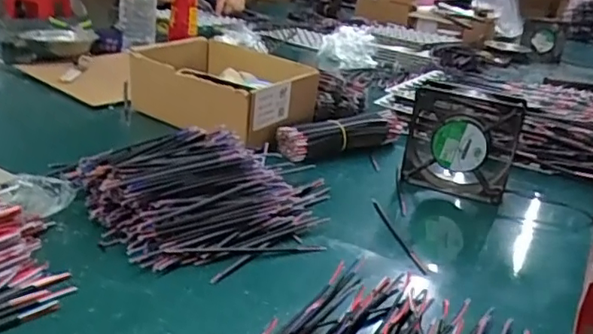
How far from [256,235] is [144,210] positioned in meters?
0.104

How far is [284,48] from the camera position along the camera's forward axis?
158.3 cm

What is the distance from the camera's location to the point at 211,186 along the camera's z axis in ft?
1.833

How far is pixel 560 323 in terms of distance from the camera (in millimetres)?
464

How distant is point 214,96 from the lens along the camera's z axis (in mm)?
741

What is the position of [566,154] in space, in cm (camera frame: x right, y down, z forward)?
(36.6, -1.7, 77.6)

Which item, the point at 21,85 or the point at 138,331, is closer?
the point at 138,331

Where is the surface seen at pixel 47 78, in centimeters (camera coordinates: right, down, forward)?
(-39.9, -14.2, 91.9)

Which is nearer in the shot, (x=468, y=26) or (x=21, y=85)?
(x=21, y=85)

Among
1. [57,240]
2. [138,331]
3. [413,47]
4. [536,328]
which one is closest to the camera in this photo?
[138,331]

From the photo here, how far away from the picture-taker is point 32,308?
41.2cm

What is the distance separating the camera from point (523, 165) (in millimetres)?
786

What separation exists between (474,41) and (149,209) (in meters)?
1.471

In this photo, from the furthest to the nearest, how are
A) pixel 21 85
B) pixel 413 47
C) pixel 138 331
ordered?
pixel 413 47
pixel 21 85
pixel 138 331

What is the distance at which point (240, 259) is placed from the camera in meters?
0.499

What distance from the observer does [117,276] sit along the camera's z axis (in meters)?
0.456

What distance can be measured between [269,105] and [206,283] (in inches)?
13.23

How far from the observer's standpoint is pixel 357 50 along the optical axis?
4.850ft

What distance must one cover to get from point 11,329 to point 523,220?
0.506 meters

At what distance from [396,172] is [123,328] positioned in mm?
416

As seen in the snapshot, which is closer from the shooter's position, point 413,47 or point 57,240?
point 57,240

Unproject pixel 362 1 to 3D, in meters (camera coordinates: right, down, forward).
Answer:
(0.311, -0.784, 2.707)

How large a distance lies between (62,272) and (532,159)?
0.617 metres
